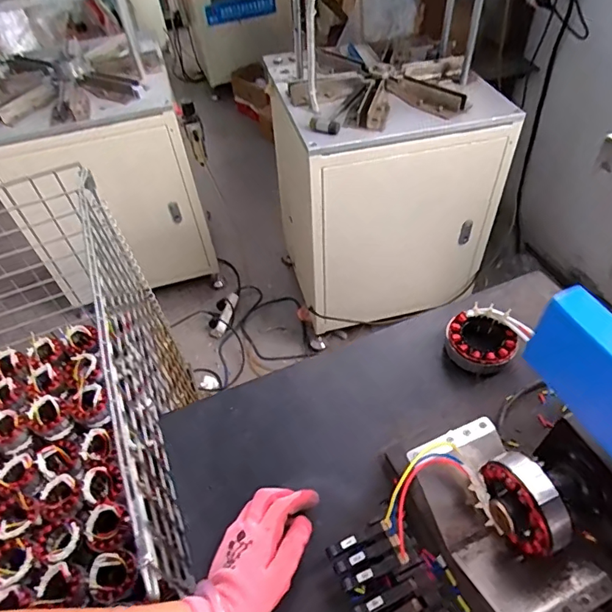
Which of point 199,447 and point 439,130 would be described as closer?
point 199,447

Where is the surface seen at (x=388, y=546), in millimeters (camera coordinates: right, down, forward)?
(80, 233, 462)

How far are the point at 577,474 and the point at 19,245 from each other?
106.4cm

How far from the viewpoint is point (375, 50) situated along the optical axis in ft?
4.41

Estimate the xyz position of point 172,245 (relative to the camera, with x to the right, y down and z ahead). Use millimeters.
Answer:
(-459, -209, 1641)

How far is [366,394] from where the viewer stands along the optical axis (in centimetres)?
59.6

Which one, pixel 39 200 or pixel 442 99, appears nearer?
pixel 39 200

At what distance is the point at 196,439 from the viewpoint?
57.3cm

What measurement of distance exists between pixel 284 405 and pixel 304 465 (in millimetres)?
83

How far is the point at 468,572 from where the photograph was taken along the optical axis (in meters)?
0.45

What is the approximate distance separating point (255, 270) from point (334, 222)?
72.1 cm

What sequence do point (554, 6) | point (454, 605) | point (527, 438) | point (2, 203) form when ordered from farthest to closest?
point (554, 6) → point (2, 203) → point (527, 438) → point (454, 605)

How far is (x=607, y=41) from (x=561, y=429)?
151.4 centimetres

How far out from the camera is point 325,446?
1.849 feet

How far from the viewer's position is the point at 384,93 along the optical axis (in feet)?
3.98

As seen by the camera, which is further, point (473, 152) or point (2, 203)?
point (473, 152)

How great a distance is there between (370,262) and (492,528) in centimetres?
100.3

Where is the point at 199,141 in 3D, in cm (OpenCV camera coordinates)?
(-32.5, -50.3, 145.7)

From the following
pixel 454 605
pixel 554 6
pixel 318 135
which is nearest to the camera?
pixel 454 605

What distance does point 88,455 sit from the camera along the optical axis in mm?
1023

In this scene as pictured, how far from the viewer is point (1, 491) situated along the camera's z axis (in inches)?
39.29

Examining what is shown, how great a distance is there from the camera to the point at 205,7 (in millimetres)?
2472

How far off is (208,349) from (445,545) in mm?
1270
